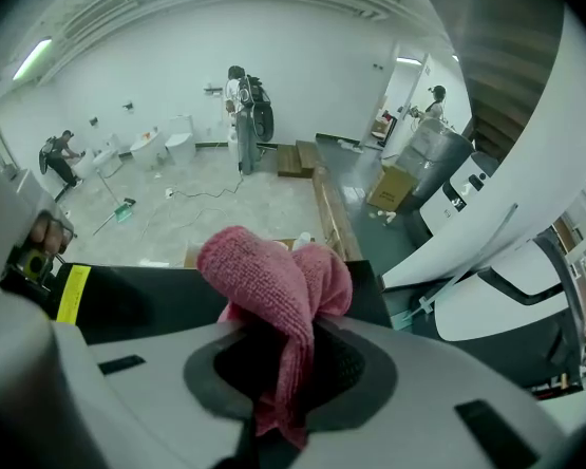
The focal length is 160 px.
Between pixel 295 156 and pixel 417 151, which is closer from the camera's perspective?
pixel 417 151

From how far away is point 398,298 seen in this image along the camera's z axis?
1133 mm

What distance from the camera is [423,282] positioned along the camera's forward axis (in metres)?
1.15

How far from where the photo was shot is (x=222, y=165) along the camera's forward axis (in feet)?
7.87

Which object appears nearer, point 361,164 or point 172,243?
point 172,243

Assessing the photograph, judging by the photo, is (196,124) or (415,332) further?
(196,124)

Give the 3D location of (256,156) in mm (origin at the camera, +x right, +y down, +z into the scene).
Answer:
(-574, -1213, 2315)

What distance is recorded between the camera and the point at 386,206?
1758mm

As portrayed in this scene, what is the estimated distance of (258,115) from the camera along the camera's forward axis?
1.78 metres

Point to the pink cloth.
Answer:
(271, 275)

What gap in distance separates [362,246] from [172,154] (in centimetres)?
308.0

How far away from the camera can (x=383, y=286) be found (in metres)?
1.12

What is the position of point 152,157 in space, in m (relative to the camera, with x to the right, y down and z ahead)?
(-2.422, -1.327, 2.059)

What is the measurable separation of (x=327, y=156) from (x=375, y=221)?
4.798 ft

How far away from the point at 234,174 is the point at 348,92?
247.2cm

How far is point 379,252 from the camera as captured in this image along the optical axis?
1.43m

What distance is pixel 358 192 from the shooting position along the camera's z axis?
1.97 metres

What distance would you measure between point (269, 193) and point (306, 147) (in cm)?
133.8
